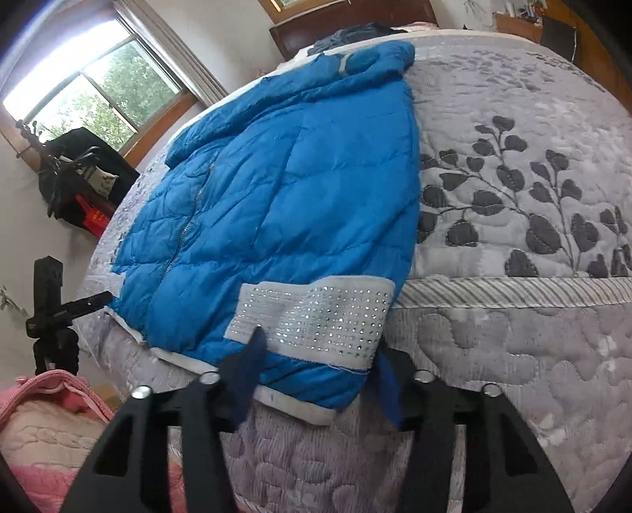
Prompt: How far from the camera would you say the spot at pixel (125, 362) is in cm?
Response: roughly 20.6 centimeters

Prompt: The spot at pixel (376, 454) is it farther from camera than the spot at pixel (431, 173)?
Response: nope

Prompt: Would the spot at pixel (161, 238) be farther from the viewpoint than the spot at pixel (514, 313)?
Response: yep

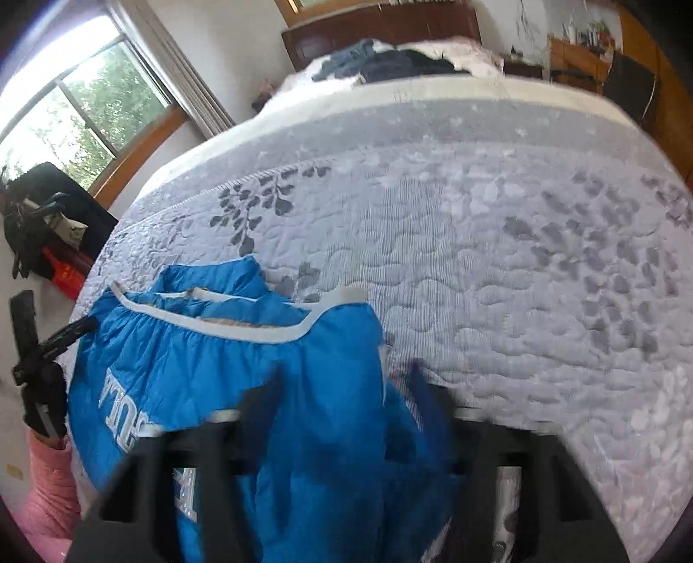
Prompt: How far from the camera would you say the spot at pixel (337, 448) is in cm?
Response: roughly 10.6 centimeters

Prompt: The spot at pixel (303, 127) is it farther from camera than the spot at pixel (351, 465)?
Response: yep

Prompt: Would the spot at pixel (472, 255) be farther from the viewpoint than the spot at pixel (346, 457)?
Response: yep

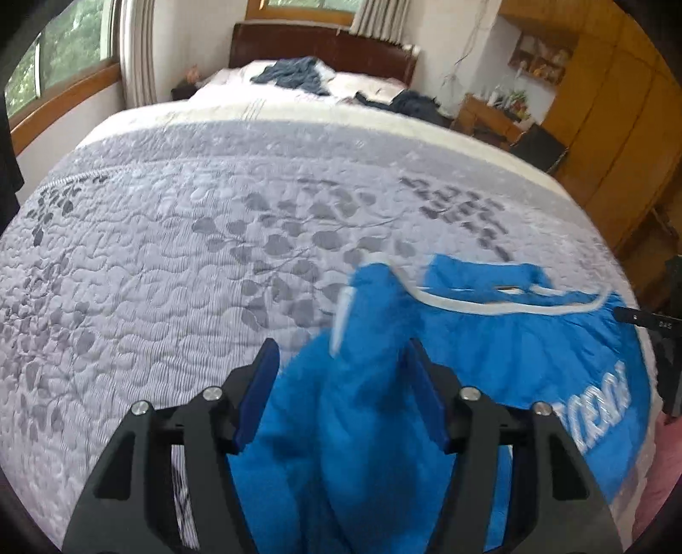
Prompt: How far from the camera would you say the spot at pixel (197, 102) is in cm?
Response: roughly 42.8 centimeters

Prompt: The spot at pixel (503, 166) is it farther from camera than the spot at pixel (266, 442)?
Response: yep

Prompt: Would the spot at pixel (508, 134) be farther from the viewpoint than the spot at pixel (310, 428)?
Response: yep

